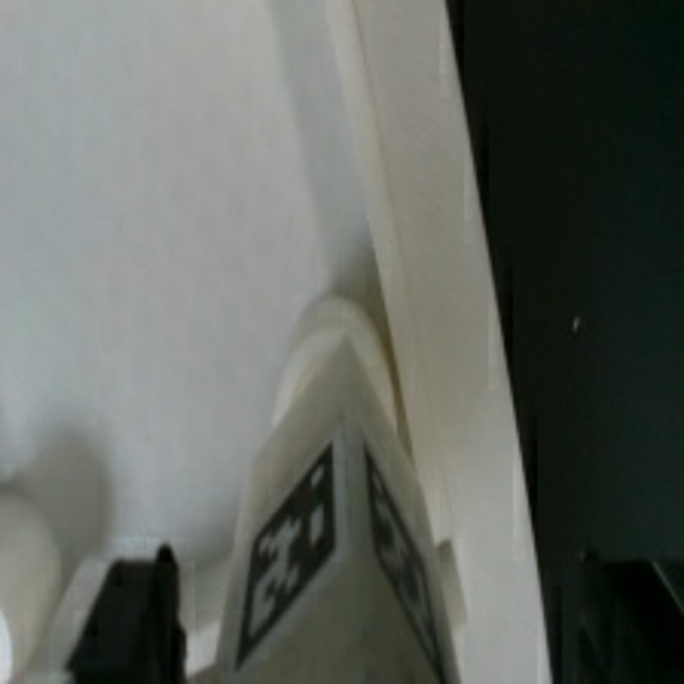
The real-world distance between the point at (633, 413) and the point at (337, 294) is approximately 9.8 cm.
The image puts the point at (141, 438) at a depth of 15.5 cm.
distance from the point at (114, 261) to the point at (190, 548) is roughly 5.7 cm
